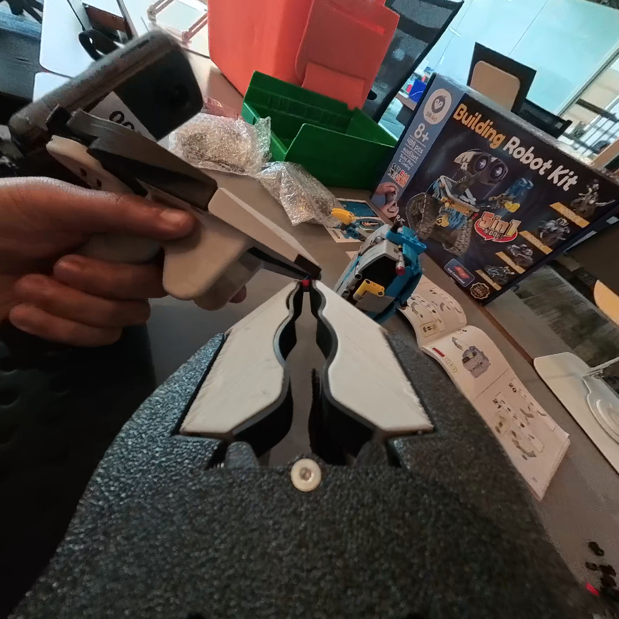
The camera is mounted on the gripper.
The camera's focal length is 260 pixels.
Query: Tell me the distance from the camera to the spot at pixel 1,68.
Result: 74.5 centimetres
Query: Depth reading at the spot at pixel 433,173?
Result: 45.9 centimetres
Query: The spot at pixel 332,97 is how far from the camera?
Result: 61.8 centimetres
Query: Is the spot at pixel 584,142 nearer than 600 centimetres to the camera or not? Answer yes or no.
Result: yes
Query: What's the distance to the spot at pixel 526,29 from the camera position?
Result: 292.5 centimetres
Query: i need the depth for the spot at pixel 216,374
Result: 7.9 centimetres
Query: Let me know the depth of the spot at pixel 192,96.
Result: 18.3 centimetres
